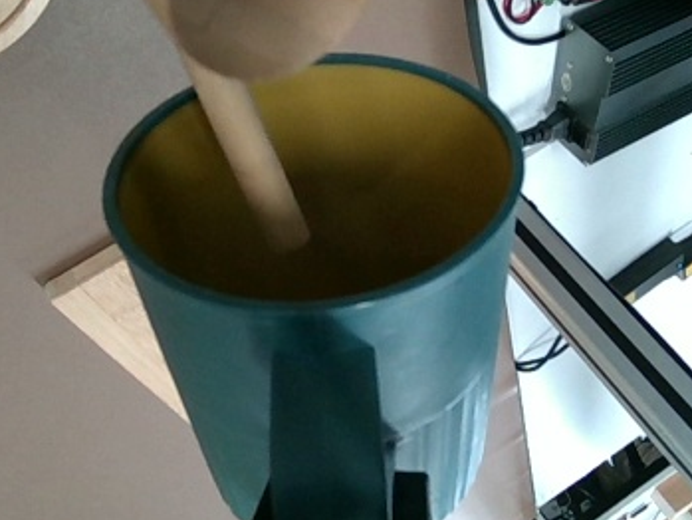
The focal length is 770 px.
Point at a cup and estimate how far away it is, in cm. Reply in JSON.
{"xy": [334, 364], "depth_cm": 12.8}
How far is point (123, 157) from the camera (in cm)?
15.2
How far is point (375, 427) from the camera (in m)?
0.123
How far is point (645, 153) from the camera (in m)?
0.808
